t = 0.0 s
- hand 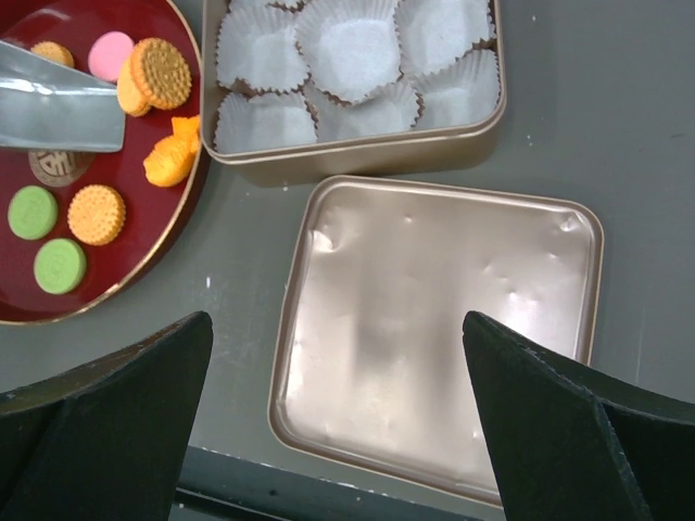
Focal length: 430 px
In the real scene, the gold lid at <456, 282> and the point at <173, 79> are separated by 25.7 cm, point to point.
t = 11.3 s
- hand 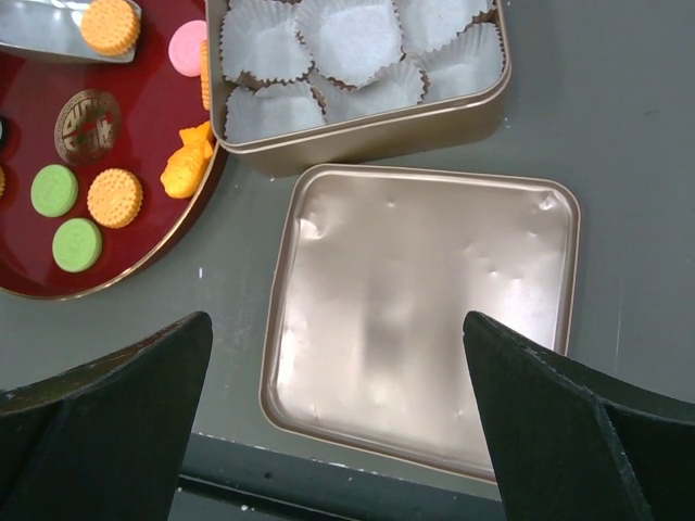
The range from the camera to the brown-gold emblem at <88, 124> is 36.4 cm.
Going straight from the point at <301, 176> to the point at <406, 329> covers 13.0 cm.
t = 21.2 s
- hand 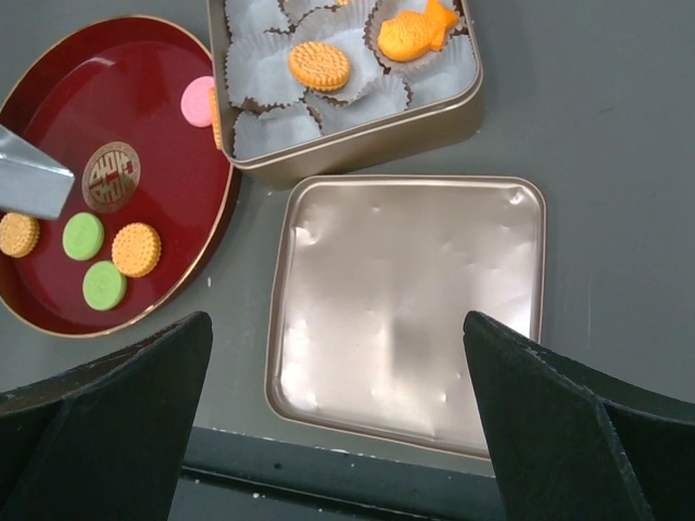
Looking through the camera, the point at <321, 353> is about 32.0 cm away.
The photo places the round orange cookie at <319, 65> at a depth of 32.7 cm.
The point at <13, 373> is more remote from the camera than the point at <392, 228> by 9.5 cm.
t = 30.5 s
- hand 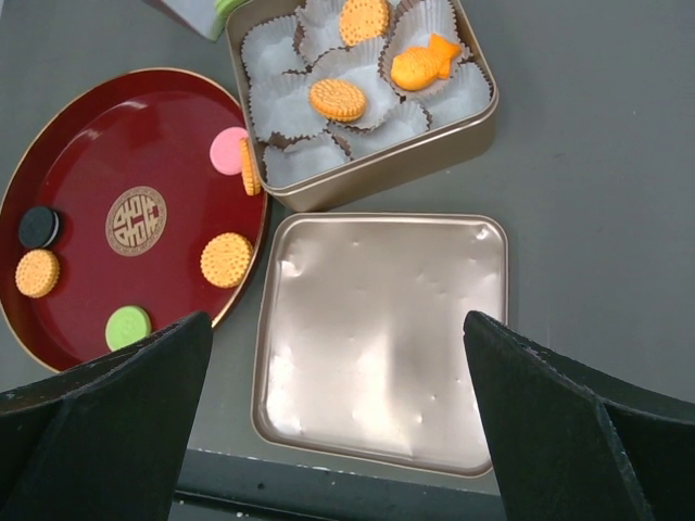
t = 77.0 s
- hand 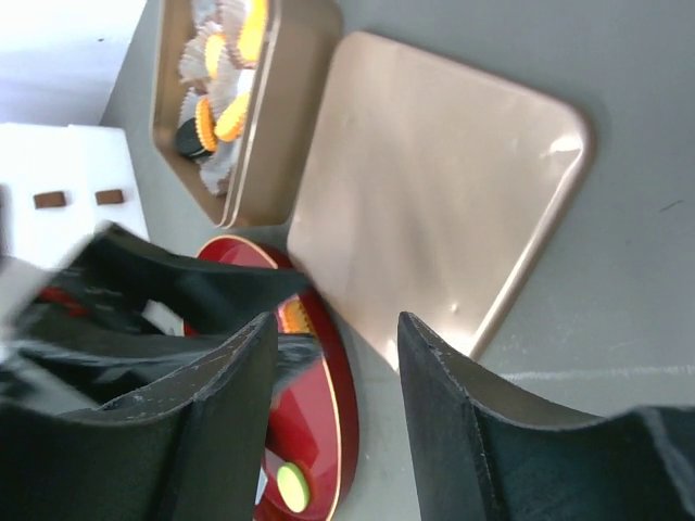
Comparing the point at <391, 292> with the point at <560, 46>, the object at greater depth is the point at <391, 292>.
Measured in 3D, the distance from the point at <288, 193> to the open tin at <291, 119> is 6.2 cm.
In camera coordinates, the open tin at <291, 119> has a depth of 30.4 cm.
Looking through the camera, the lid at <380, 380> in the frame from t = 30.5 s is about 32.3 cm away.
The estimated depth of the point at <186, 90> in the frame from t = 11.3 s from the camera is 34.1 cm.
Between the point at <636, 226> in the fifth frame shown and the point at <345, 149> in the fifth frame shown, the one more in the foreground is the point at <636, 226> in the fifth frame shown.
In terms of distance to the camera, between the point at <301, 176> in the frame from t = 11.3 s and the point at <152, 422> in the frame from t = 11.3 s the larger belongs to the point at <301, 176> in the frame from t = 11.3 s.
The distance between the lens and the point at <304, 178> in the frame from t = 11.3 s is 30.5 cm.
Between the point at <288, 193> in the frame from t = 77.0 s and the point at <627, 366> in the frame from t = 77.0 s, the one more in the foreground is the point at <627, 366> in the frame from t = 77.0 s.
